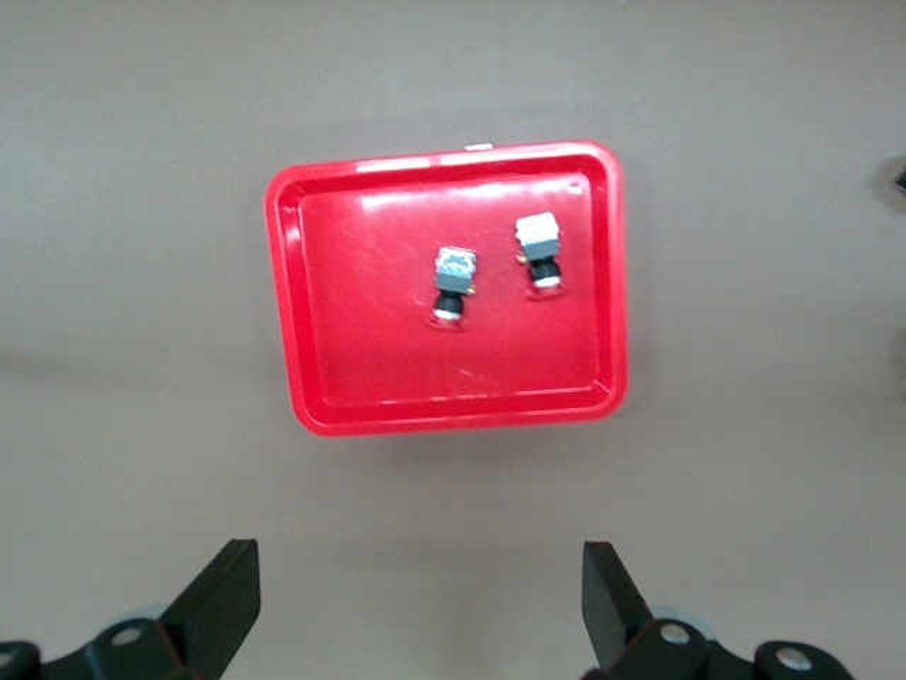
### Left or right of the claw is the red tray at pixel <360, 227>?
left

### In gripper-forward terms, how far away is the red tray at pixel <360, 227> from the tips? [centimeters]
39.4cm

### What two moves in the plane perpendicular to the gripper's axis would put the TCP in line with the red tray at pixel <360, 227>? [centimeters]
8.7cm to the left, 14.6cm up

